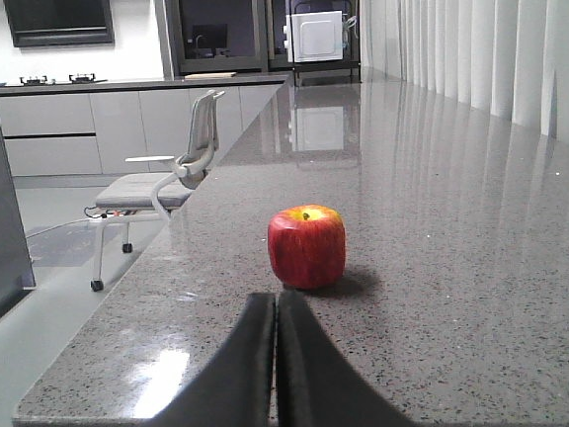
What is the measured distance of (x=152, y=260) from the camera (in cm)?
50.2

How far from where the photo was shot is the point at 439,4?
5.982 feet

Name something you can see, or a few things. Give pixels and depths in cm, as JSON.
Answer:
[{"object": "apple", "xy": [307, 245], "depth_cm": 39.7}]

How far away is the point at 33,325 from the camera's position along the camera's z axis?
204.2 centimetres

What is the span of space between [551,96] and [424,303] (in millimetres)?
778

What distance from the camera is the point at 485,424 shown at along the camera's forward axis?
0.881 feet

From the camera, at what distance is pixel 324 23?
262.7 centimetres

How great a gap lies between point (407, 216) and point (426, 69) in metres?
1.687

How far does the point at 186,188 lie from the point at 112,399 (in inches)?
81.67

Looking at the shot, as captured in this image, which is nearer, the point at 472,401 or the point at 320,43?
the point at 472,401

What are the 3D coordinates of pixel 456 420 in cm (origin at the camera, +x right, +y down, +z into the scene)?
(9.4, 11.3, 27.1)

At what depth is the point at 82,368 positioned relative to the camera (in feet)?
1.090

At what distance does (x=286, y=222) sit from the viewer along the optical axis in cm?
40.8

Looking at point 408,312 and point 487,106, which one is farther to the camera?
point 487,106

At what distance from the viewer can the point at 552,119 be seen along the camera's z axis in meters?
0.981

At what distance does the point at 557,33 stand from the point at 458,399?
2.957 ft

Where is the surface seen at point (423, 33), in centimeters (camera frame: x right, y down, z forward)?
(59.2, -77.1, 209.0)
